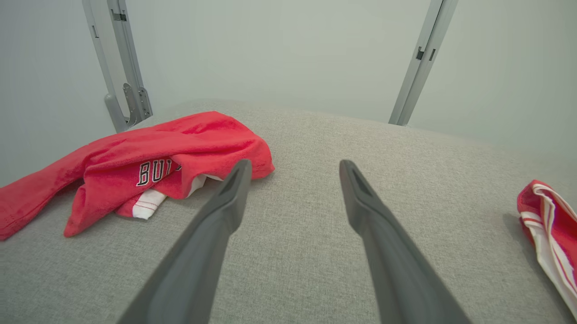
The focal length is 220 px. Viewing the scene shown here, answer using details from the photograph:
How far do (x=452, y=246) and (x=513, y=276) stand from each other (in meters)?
0.058

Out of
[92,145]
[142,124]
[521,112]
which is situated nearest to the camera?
[92,145]

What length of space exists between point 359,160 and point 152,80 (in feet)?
2.862

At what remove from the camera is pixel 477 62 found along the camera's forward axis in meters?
0.655

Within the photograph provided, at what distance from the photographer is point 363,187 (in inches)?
3.55

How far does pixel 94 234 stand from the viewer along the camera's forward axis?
20.4 centimetres

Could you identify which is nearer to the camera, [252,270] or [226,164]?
[252,270]

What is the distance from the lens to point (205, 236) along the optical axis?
68 mm

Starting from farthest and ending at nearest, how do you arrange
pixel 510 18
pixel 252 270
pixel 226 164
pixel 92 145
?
pixel 510 18 → pixel 92 145 → pixel 226 164 → pixel 252 270

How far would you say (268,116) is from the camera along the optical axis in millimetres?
436

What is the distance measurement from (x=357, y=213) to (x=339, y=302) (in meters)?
0.137

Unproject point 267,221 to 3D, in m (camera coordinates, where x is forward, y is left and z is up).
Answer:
(0.229, 0.021, -0.069)

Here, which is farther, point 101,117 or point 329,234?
point 101,117

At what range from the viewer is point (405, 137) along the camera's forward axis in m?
0.416

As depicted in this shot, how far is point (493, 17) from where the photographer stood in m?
0.590

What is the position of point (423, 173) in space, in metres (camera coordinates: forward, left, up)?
(0.314, -0.196, -0.026)

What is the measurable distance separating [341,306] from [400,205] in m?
0.137

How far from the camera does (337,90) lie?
76.5 centimetres

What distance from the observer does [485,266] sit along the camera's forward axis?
0.206m

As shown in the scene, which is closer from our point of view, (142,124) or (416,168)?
(416,168)

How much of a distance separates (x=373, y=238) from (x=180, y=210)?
0.707 feet

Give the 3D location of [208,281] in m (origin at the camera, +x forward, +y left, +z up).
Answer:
(0.064, 0.023, -0.037)

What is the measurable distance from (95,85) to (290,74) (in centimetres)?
63.9
